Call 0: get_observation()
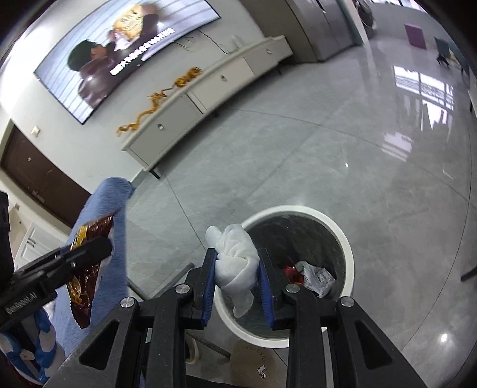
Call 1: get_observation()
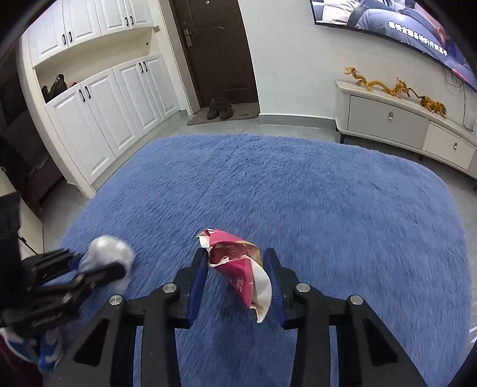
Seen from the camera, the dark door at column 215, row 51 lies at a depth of 1.482 m.
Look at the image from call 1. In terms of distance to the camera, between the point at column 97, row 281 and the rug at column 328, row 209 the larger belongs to the rug at column 328, row 209.
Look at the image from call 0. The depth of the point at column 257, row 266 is 0.107 m.
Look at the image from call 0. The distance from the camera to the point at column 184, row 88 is 1.166 m.
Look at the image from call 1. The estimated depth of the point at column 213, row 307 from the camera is 0.119 m.
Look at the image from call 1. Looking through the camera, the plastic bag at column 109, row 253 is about 0.141 m away.
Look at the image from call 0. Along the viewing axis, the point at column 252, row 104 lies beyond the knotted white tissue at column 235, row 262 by 1.207 m.
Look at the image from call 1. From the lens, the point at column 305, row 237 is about 0.143 m away.
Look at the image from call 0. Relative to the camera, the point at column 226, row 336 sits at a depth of 0.496 m.
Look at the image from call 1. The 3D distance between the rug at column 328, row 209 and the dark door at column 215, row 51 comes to 2.213 m.
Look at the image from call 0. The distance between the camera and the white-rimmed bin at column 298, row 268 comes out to 0.412 m.
